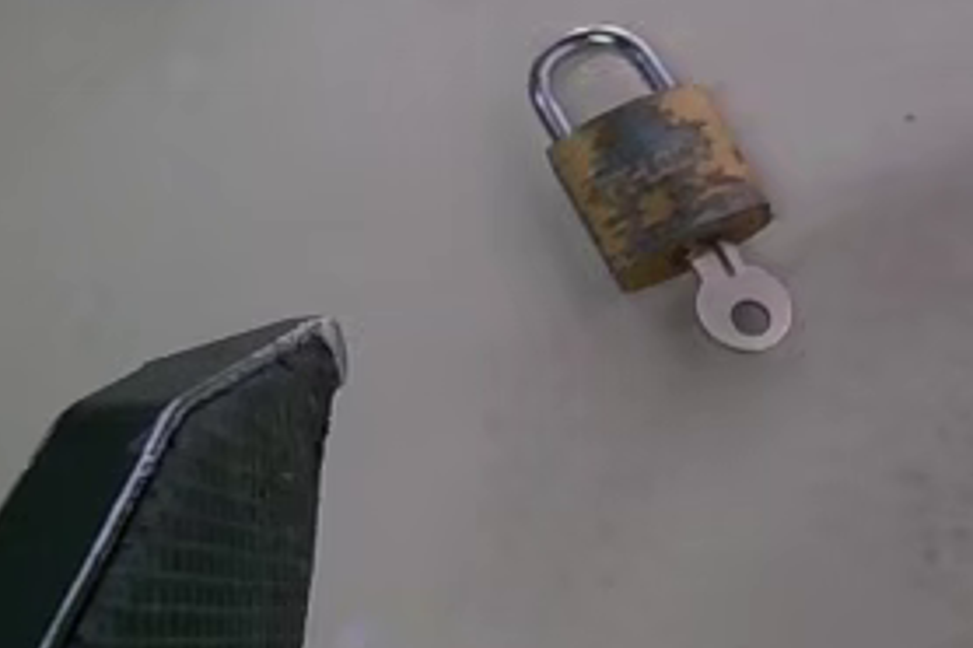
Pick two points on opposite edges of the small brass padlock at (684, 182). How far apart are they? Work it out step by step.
Actual size ≈ 2.3 cm
Edges: (592, 233), (740, 153)
Size in the image = sqrt((740 - 592)^2 + (233 - 153)^2) = 168 px
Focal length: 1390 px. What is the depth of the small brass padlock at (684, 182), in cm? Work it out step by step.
Distance from the camera = focal length * actual size / size in the image = 1390 * 2.3 / 168 = 19.0 cm
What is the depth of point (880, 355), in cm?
18.4
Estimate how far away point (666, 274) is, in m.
0.192
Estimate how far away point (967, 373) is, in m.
0.182
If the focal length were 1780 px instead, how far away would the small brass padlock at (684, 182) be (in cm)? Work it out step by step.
Distance from the camera = focal length * actual size / size in the image = 1780 * 2.3 / 168 = 24.4 cm
